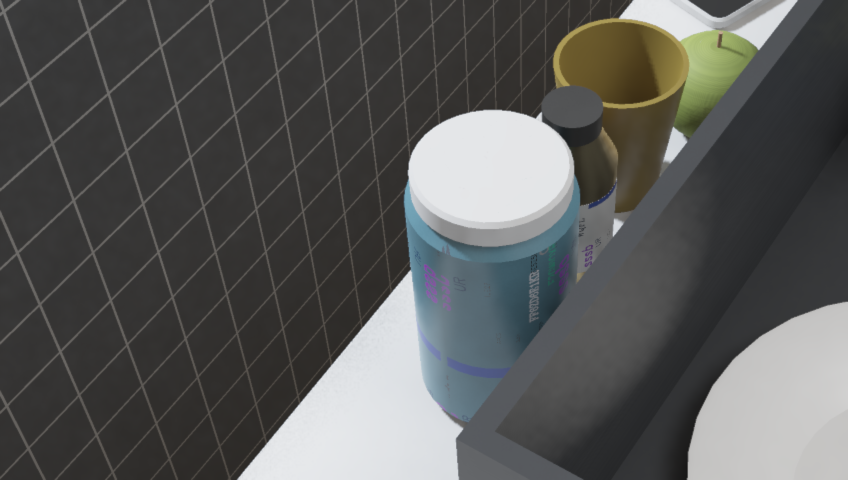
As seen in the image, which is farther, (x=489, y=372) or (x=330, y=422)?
(x=330, y=422)

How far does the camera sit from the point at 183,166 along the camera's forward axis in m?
1.08

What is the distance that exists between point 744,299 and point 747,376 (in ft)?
0.21

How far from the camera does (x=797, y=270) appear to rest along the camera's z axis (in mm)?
725

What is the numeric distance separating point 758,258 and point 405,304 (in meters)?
0.19

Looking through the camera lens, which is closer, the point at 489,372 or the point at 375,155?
the point at 489,372

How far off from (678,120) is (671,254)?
21.7 cm

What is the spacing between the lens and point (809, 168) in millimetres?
740

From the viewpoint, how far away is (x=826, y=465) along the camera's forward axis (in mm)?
641

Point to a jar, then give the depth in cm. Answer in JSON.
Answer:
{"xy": [487, 247], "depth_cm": 57.3}

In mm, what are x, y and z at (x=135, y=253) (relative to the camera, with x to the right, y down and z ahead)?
(-228, 11, 1071)

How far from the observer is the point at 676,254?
22.82 inches

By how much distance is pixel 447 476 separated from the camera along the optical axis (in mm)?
657

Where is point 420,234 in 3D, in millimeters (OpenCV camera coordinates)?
(-2, -2, 585)

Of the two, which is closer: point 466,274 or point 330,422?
point 466,274

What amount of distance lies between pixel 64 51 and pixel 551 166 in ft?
1.49

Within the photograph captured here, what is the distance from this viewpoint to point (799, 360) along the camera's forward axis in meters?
0.67

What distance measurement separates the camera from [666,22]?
86.9 centimetres
